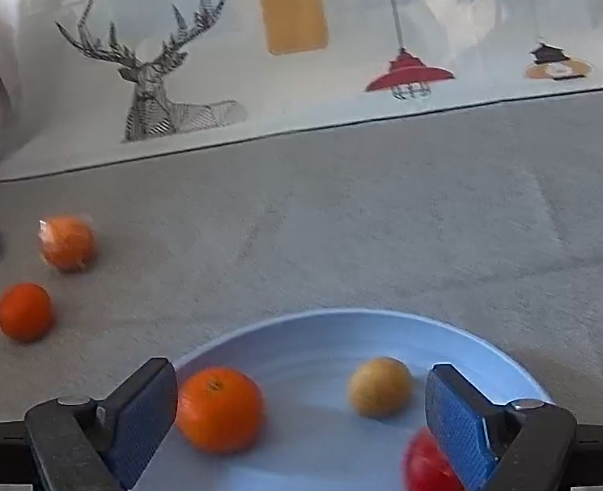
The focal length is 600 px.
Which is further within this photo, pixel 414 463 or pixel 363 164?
pixel 363 164

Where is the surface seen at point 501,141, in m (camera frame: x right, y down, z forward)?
(0.147, -0.076, 0.427)

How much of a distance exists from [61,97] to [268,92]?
241 mm

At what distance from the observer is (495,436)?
3.75 inches

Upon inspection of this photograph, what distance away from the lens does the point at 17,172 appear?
57.0 centimetres

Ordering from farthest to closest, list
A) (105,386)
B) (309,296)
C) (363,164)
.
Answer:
(363,164) → (309,296) → (105,386)

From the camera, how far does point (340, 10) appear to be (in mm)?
561

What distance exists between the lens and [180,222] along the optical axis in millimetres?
439

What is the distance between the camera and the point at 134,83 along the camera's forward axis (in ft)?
1.980

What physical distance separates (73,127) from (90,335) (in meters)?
0.331

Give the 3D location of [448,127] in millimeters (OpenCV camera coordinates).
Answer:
(115, -92, 460)

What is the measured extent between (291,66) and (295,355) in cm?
36.5

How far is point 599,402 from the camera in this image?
245 mm

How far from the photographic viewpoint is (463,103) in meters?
0.485

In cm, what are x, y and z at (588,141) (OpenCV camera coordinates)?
(20.8, -7.5, 40.3)

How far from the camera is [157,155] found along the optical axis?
532 mm

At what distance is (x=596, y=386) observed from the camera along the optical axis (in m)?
0.252

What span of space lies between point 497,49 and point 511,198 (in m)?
0.230

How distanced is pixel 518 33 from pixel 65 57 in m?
0.474

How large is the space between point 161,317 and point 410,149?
0.723 feet

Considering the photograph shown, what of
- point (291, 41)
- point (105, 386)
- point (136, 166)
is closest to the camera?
point (105, 386)

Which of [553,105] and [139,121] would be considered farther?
[139,121]

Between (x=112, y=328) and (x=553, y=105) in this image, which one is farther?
(x=553, y=105)
